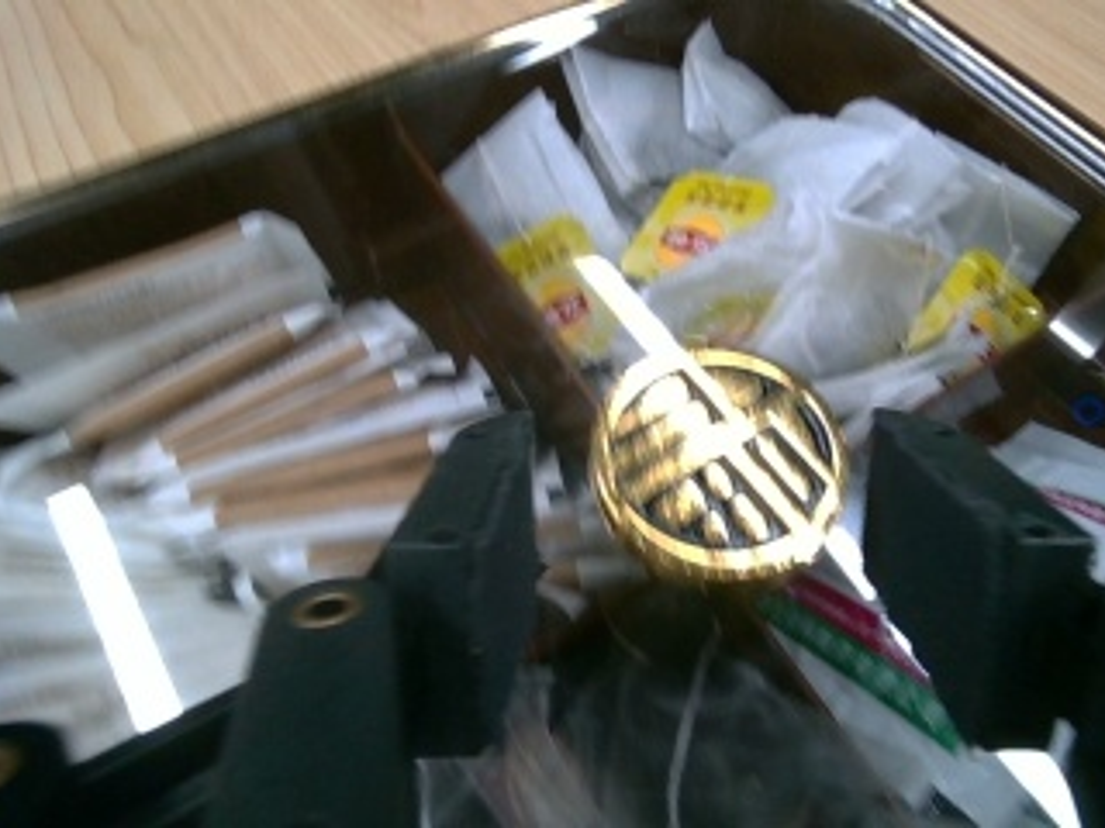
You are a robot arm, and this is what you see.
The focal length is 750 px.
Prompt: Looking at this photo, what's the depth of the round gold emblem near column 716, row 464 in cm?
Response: The round gold emblem near column 716, row 464 lies at roughly 9.6 cm from the camera.

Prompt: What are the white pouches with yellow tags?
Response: Tea bags

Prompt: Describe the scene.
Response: A dark, divided box sits on a light wood-grain surface, holding white pouches with yellow tags, slim brown and white packets, and other wrapped items. A round gold piece with a raised design sits above the middle, between the black jaws of a gripper. Bright streaks of light reflect across the view.

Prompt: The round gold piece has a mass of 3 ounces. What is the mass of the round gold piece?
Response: The round gold piece has a mass of 3 ounces.

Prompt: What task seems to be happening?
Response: A gripper seems to be grasping or releasing the round gold knob of a box's clear lid.

